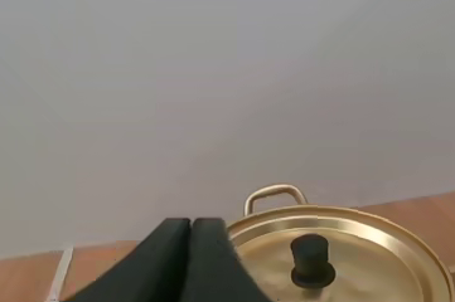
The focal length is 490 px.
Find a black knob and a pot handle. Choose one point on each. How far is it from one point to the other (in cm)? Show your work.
Black knob: at (314, 273), depth ≈ 29.9 cm
Pot handle: at (277, 189), depth ≈ 40.2 cm
Gap across the image ≈ 3.9 cm
Depth gap = 40.2 - 29.9 = 10.3 cm
Distance = sqrt(gap across the image^2 + depth gap^2) = sqrt(3.9^2 + 10.3^2) = 11.0 cm
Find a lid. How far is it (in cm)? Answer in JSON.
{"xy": [353, 276], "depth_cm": 30.9}
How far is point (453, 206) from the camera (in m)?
0.508
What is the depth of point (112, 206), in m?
0.502
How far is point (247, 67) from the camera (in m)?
0.468
